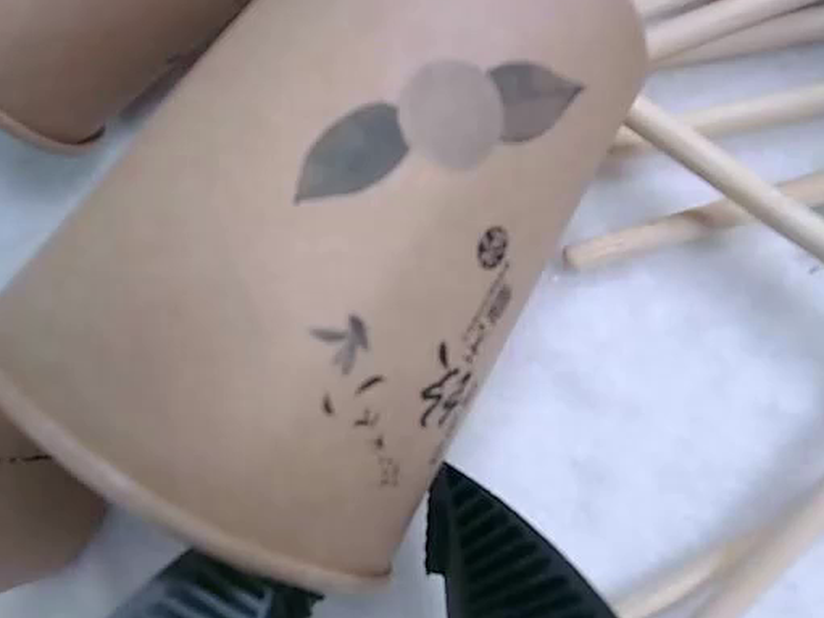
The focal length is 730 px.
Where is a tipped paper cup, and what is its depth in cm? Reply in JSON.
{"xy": [294, 283], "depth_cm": 8.7}
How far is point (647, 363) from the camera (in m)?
0.134
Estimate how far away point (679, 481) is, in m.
0.132
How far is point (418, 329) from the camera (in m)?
0.094
